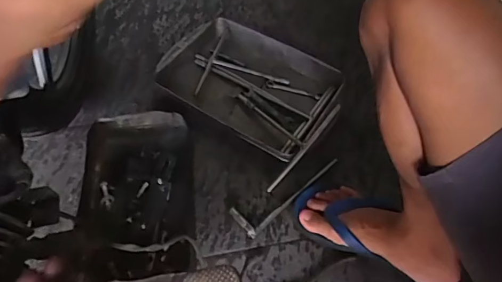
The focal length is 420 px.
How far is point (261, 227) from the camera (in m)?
0.724
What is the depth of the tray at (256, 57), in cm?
86.3
